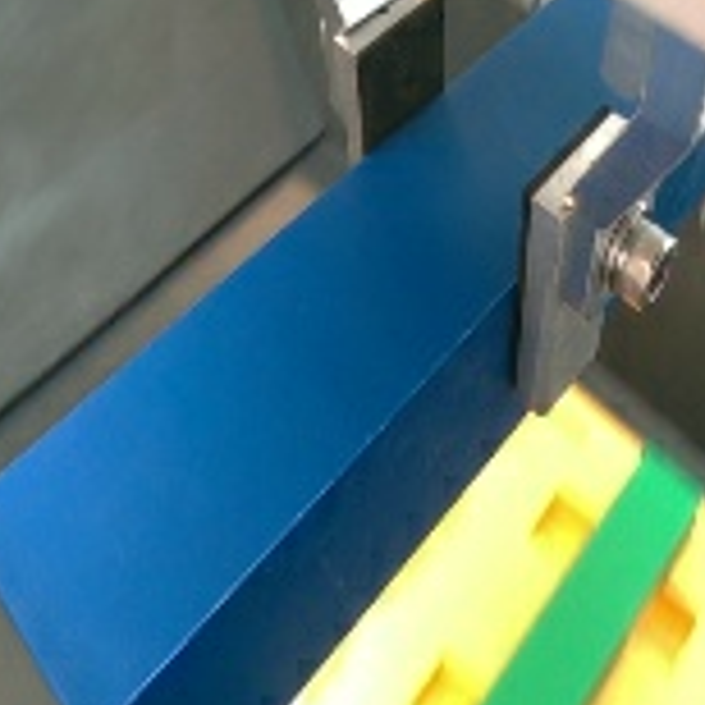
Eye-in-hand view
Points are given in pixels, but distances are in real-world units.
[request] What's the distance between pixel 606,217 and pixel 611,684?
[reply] 11.5 inches
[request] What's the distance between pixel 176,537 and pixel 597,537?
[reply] 11.8 inches
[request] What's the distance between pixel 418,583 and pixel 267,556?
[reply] 12.1 inches
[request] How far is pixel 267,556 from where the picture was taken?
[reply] 3.8 inches
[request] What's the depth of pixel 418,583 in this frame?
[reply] 15.4 inches
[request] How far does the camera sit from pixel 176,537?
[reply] 3.9 inches
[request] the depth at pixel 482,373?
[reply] 4.8 inches
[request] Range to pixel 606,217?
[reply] 4.1 inches
